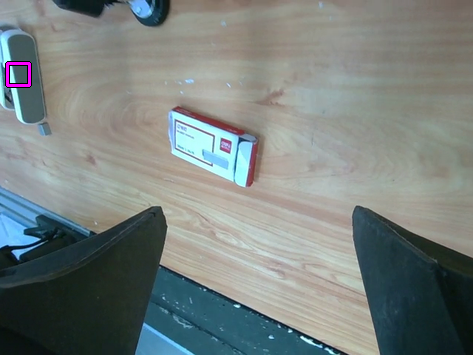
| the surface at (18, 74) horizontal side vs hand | left |
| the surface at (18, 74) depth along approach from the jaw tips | 22.3 centimetres |
